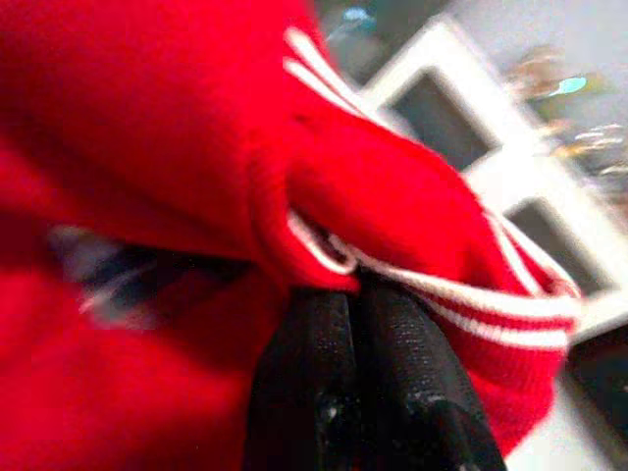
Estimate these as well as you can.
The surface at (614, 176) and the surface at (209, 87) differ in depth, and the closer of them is the surface at (209, 87).
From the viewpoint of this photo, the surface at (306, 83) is 8.3 centimeters away.
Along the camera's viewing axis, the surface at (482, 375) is 7.8 centimeters out.
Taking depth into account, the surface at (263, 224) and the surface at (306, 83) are 3.3 centimeters apart.
